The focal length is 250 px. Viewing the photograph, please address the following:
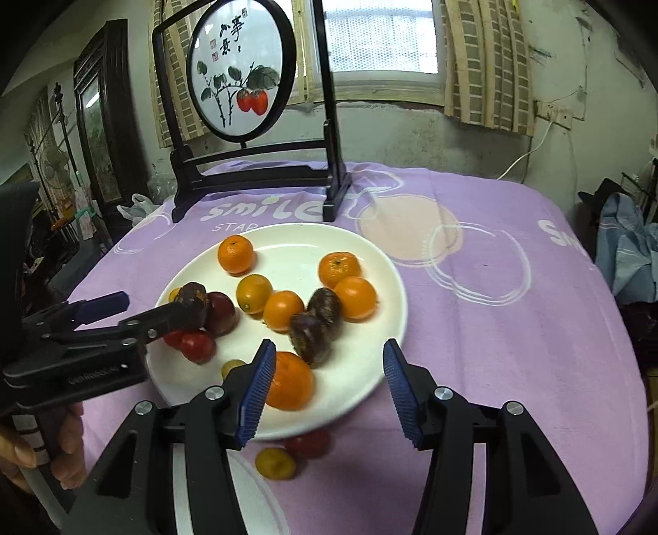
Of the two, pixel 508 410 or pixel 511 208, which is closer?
pixel 508 410

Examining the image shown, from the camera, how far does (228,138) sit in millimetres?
400

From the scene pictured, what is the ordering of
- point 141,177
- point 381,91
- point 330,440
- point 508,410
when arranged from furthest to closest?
point 141,177, point 381,91, point 330,440, point 508,410

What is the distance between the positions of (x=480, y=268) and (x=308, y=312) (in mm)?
205

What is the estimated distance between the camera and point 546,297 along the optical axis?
0.213 metres

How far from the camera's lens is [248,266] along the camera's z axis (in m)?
0.292

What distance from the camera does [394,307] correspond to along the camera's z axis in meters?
0.213

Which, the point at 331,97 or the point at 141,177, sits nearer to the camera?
the point at 331,97

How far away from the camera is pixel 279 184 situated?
1.430 ft

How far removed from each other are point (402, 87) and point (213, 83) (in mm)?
712

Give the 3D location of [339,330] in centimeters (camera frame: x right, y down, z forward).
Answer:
(0.8, 4.5, 22.6)

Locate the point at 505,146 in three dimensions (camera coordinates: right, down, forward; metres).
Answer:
(0.685, -0.527, 0.715)

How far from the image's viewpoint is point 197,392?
0.181 meters

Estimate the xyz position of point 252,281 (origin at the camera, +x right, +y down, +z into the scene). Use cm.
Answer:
(-7.4, 0.1, 23.3)

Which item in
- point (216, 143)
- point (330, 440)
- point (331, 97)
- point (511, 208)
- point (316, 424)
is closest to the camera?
point (316, 424)

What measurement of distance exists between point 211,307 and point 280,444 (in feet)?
0.436

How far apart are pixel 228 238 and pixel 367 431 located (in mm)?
252

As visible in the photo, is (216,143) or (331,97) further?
(216,143)

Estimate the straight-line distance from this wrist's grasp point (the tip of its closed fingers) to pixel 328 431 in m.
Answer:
0.084

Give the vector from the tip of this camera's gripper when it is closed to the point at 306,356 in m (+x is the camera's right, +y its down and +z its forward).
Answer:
(-0.019, 0.021, 0.056)

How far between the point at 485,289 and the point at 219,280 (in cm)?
30.8

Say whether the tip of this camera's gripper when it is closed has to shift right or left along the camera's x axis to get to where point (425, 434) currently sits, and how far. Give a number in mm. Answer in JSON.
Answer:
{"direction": "right", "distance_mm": 28}

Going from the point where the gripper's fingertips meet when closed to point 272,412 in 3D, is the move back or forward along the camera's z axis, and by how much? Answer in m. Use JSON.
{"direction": "forward", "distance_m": 0.042}

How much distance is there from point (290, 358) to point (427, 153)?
0.984 metres

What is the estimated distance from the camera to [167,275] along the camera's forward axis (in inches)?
12.43

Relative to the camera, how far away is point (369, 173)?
0.479m

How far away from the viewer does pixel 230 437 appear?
0.202 ft
